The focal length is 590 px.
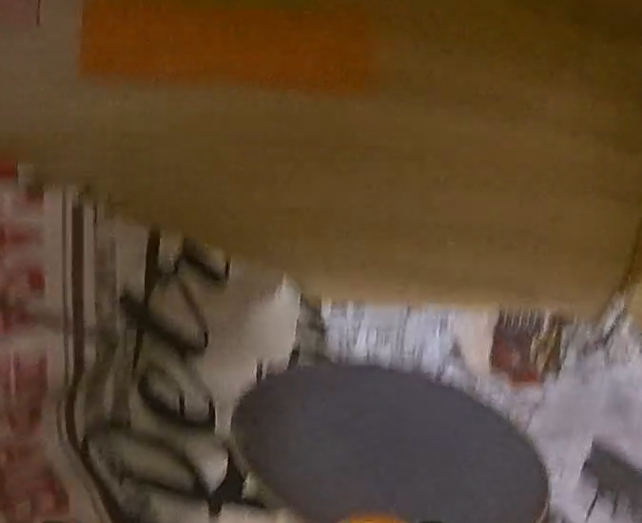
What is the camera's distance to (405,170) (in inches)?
18.07

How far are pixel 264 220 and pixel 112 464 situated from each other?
0.710 ft

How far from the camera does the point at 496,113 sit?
464 mm

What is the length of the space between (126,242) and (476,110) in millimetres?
299

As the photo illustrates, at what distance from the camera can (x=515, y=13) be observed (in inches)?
17.18

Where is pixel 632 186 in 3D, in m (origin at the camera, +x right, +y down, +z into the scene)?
(0.312, -0.088, 0.526)

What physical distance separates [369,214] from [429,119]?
9.1cm

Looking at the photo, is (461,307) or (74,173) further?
(461,307)

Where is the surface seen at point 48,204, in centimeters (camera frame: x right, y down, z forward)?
(-13.7, -3.4, 27.6)

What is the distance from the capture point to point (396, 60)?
1.396ft

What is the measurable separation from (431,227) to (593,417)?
0.691ft

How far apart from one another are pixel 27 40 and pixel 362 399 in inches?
13.17

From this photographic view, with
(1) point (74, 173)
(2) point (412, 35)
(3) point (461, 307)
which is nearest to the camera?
(1) point (74, 173)

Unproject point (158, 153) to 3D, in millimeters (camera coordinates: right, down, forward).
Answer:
(-112, -78, 398)

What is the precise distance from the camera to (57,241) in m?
0.28

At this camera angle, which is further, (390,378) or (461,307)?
(461,307)

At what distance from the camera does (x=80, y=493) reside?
10.40 inches

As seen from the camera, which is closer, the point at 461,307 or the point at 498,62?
the point at 498,62

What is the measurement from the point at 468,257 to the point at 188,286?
26.1 centimetres

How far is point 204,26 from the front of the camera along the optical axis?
376 mm

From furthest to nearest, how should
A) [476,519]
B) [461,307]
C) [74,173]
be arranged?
[461,307] > [74,173] > [476,519]

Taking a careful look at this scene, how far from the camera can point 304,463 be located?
31.5cm

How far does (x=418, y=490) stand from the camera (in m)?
0.31
